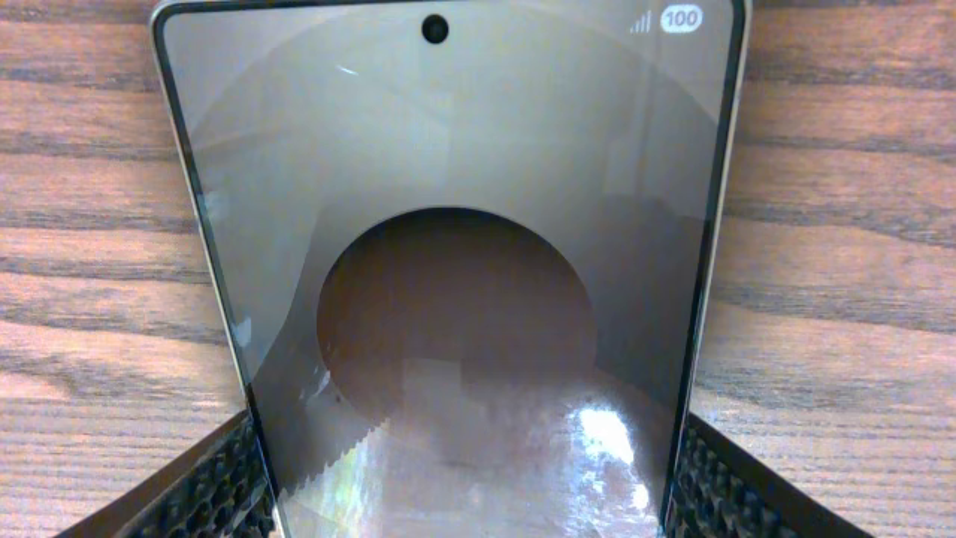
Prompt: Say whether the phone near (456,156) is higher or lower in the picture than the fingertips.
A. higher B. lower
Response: A

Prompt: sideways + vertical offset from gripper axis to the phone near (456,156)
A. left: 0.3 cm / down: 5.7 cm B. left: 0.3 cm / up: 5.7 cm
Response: B

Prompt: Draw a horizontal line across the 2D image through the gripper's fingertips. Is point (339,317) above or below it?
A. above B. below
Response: A

